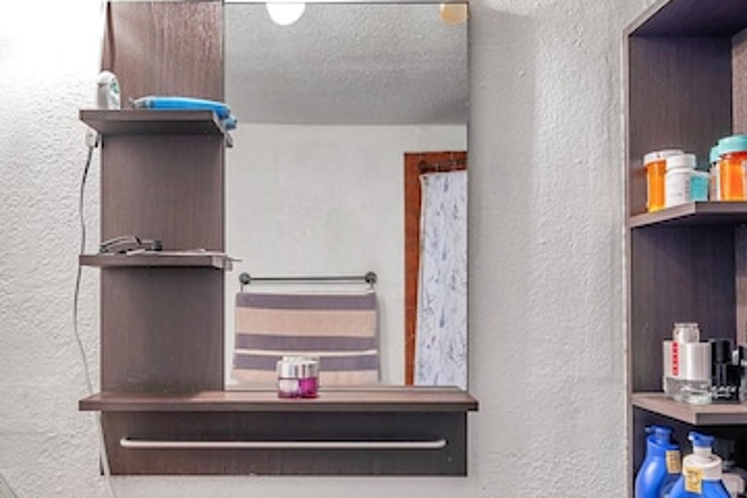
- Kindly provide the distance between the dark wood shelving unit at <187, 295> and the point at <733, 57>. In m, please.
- Approx. 0.819 metres.
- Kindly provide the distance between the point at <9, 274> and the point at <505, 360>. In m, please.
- Approx. 0.691 metres.
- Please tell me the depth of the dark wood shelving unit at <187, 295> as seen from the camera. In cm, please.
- Approx. 105.9 centimetres.
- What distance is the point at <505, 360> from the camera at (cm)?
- Approx. 106.9 centimetres.
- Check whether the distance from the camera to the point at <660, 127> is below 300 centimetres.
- Yes.
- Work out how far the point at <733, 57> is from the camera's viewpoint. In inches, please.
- Approx. 41.9 inches.
